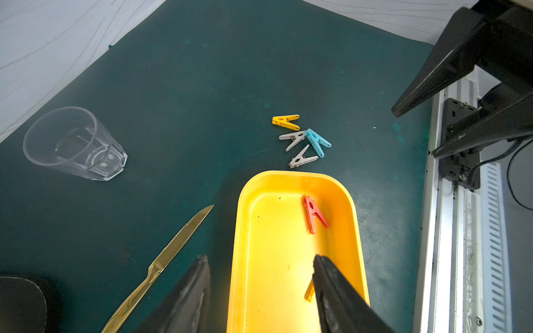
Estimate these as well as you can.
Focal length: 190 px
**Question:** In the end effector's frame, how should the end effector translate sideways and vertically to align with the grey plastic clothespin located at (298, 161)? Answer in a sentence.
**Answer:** The in-plane displacement from the gripper axis to the grey plastic clothespin located at (298, 161) amounts to 6.4 centimetres to the right and 6.5 centimetres down.

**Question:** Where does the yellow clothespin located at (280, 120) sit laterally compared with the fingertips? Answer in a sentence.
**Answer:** The left-right offset of the yellow clothespin located at (280, 120) with respect to the end effector is 3.2 centimetres to the right.

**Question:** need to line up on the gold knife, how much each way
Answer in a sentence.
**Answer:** You point straight at the gold knife after moving 19.0 centimetres to the left and 19.2 centimetres down.

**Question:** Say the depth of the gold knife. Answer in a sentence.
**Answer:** The range from the camera to the gold knife is 24.4 centimetres.

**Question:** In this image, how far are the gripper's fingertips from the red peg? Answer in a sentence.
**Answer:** Right now, the red peg is 23.1 centimetres from the gripper tips.

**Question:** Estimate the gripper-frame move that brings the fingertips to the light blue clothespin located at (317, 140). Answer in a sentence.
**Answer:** In the gripper's frame, the offset from the fingertips to the light blue clothespin located at (317, 140) is 10.1 centimetres to the right, 3.6 centimetres down and 26.9 centimetres forward.

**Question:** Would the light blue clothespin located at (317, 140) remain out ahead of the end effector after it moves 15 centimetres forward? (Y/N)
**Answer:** Y

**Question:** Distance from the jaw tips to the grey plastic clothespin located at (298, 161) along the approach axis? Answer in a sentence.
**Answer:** Along the gripper's pointing direction, the grey plastic clothespin located at (298, 161) lies ahead of the fingertips by 24.5 centimetres.

